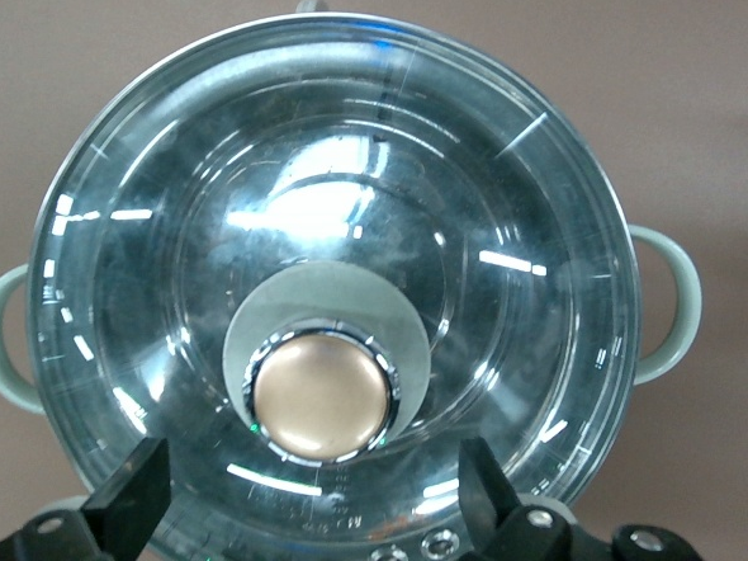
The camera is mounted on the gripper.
What's the range from the camera to the pot lid near (342, 269), in millimeters? Somewhere near 160 millimetres.
If the end effector should aim straight at the pot lid near (342, 269), what in-plane move is needed, in millimeters? That's 9 millimetres right and 60 millimetres up.
